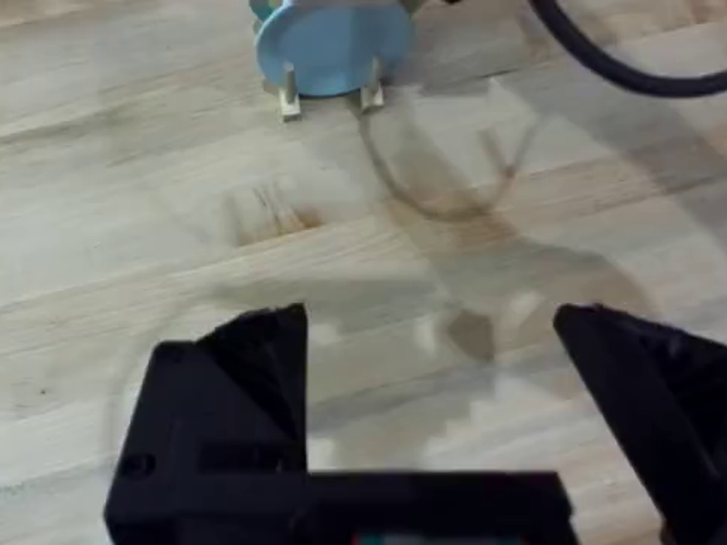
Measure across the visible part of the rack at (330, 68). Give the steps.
True size ≈ 10.6 cm
Edge pixels: (258, 60), (402, 60)
Size in pixels = 402 - 258 = 144 px
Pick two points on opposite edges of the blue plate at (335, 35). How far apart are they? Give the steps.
True size ≈ 10.8 cm
Edge pixels: (256, 49), (408, 47)
Size in pixels = √((408 - 256)² + (49 - 47)²) = 152 px
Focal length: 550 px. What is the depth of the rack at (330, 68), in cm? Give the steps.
Distance from the camera = focal length · true size / size in pixels = 550 · 10.6 / 144 = 40.5 cm
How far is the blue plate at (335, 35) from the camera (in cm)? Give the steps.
Distance from the camera = focal length · true size / size in pixels = 550 · 10.8 / 152 = 39.1 cm
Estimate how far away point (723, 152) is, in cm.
46.6
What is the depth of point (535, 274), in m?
0.455
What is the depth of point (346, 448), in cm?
44.2
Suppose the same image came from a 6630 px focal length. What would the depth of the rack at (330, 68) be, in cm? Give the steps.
Distance from the camera = focal length · true size / size in pixels = 6630 · 10.6 / 144 = 488.0 cm
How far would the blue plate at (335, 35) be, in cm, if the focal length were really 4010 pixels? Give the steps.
Distance from the camera = focal length · true size / size in pixels = 4010 · 10.8 / 152 = 284.9 cm
